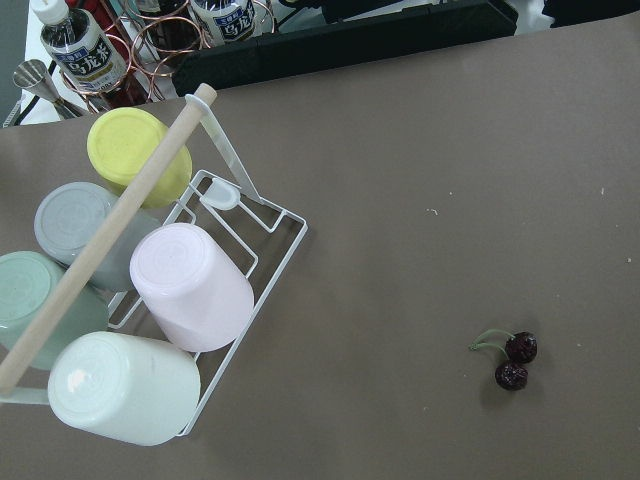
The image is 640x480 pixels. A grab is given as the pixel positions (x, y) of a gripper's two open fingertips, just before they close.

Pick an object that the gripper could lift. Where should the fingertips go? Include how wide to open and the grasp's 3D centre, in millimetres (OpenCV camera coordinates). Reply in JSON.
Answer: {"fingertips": [[204, 224], [249, 191]], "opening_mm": 40, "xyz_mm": [-68, -26, 340]}

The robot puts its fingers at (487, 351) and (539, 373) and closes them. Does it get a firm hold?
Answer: Yes

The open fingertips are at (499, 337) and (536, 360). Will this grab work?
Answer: Yes

